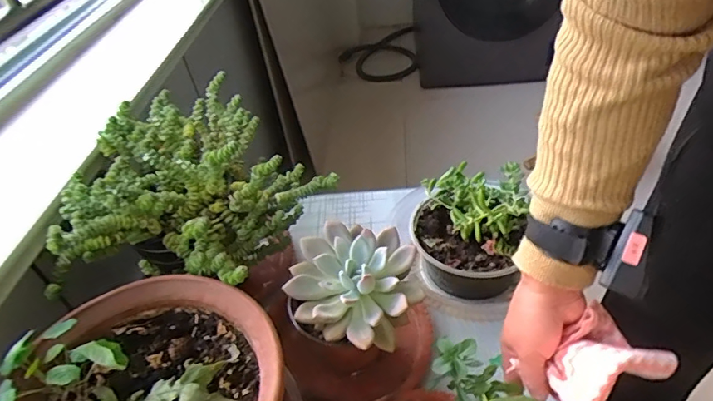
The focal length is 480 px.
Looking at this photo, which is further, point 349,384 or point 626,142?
point 349,384

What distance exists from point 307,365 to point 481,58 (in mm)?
1473

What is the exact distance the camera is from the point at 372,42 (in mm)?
2230

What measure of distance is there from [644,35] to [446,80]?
5.247 feet

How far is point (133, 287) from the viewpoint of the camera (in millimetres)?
472

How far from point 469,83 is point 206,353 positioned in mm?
1569

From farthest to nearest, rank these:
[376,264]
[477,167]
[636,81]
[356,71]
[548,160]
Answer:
[356,71] → [477,167] → [376,264] → [548,160] → [636,81]

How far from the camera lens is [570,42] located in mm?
359

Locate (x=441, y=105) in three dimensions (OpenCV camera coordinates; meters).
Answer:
(0.320, -0.358, 1.785)

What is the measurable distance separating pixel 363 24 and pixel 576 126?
2.109 m

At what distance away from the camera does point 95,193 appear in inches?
18.73

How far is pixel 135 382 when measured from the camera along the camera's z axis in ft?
1.425

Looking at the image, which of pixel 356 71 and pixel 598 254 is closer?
pixel 598 254

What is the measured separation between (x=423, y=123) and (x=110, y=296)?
146.5 cm

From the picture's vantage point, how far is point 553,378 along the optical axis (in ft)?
1.392

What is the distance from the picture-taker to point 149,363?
0.450 m

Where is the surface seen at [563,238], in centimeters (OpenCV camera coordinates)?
(17.2, 3.1, 39.4)

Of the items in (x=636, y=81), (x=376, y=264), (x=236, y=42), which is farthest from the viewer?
(x=236, y=42)

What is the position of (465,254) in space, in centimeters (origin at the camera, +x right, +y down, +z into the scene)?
(14.0, 7.0, 60.8)

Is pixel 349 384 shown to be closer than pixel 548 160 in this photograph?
No

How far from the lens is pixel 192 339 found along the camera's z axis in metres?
0.465

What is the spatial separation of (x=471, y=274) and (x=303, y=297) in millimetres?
216

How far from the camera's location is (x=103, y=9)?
76.4 cm
